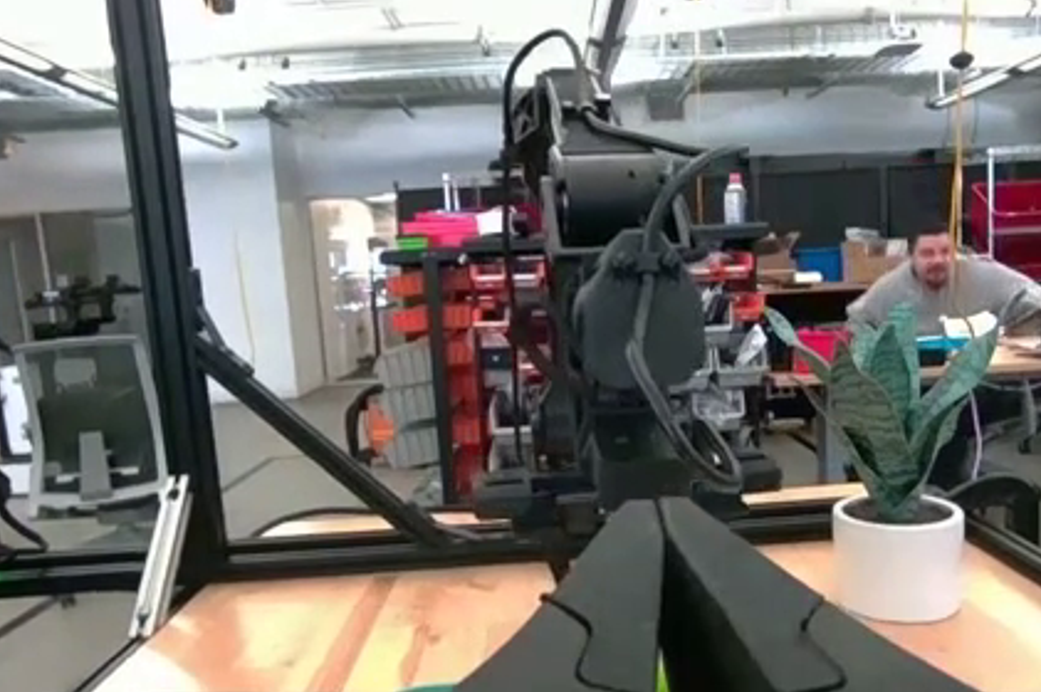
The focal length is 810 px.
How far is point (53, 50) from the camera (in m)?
4.339
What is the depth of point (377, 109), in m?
4.894
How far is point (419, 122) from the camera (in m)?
4.920
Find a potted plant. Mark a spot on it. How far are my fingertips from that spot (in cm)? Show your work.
Where the fingertips would meet: at (651, 529), depth: about 10.9 cm
Potted plant: at (893, 423), depth: about 57.6 cm
Ahead = object depth - fingertip depth = 57.6 - 10.9 = 46.7 cm
Right of the fingertips: about 21.9 cm
Down from the fingertips: about 0.4 cm
Straight-line distance = sqrt(ahead^2 + right^2 + down^2) = sqrt(46.7^2 + 21.9^2 + 0.4^2) = 51.6 cm
